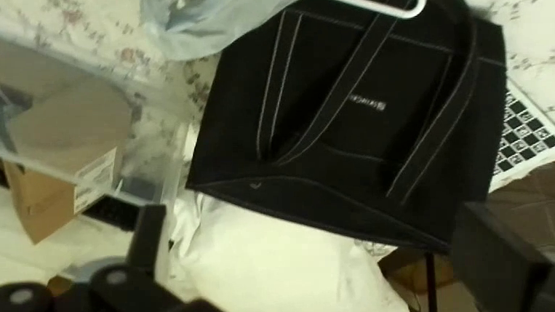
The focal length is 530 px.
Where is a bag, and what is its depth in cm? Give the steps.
Position in the image: (349, 140)
Edges: (219, 63), (500, 133)
Span in the image = √((500 − 219)² + (133 − 63)²) = 290 px
True span ≈ 42.0 cm
Distance = focal length × true span ÷ span in the image = 530 × 42.0 ÷ 290 = 76.8 cm
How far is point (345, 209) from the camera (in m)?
0.872
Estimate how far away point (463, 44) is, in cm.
71.2
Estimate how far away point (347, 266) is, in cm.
109.4
